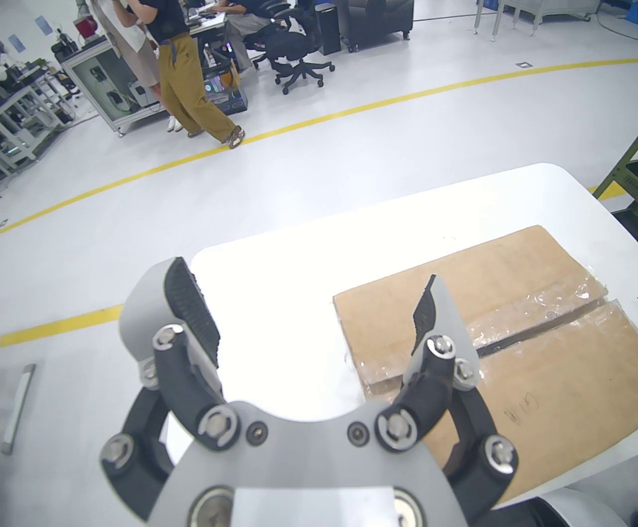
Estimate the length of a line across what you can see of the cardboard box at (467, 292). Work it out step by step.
Real size: about 12.2 cm
Edges: (453, 254), (488, 348)
Size in the image = sqrt((488 - 453)^2 + (348 - 254)^2) = 100 px
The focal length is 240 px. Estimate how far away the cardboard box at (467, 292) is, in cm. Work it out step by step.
Distance = focal length * real size / size in the image = 240 * 12.2 / 100 = 29.3 cm
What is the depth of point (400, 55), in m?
2.583
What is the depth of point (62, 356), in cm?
127.4
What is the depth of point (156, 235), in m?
1.669
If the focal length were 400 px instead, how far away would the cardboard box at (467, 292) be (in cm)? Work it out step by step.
Distance = focal length * real size / size in the image = 400 * 12.2 / 100 = 48.8 cm
